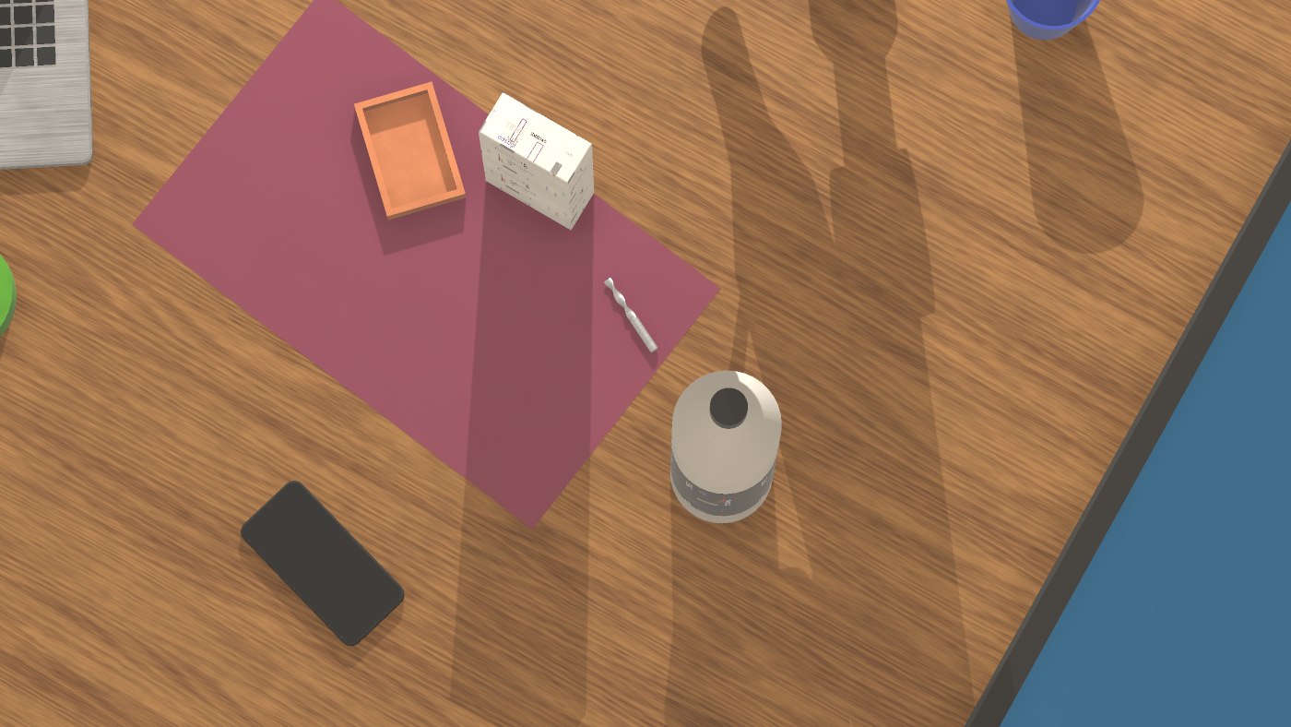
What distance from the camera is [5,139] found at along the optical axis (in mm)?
3737

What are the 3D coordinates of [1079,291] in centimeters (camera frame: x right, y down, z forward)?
(37.4, -6.2, 372.5)

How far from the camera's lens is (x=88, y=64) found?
375.1cm

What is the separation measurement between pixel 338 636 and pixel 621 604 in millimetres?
241

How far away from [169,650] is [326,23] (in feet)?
1.85

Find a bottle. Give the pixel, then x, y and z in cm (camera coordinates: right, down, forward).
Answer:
(724,446), at (6.3, 6.5, 342.5)

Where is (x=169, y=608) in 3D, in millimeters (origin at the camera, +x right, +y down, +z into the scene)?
(-405, 208, 3671)

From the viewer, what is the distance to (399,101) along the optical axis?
3752 millimetres

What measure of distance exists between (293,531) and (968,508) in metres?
0.58

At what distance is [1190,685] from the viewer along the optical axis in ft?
14.54

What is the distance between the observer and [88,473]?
369.3cm

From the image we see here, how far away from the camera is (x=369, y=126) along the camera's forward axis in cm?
374.8

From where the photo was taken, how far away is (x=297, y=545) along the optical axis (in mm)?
3673

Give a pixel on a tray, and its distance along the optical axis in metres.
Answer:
[409,150], 3.744 metres

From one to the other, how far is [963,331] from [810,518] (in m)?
0.21

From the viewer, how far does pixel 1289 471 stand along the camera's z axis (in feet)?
14.68
